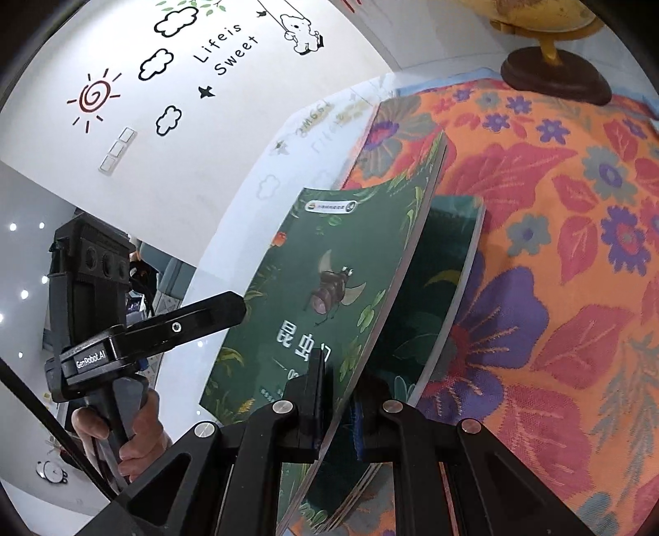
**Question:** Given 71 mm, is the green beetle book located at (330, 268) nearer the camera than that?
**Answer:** no

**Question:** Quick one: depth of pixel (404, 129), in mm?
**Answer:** The camera is 198 mm from pixel (404, 129).

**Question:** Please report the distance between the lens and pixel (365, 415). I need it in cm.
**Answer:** Roughly 7.7 cm.

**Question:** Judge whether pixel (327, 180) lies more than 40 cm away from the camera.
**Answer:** no

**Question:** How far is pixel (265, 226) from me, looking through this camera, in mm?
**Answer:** I'd estimate 332 mm.

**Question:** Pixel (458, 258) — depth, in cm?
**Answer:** About 12.0 cm from the camera.

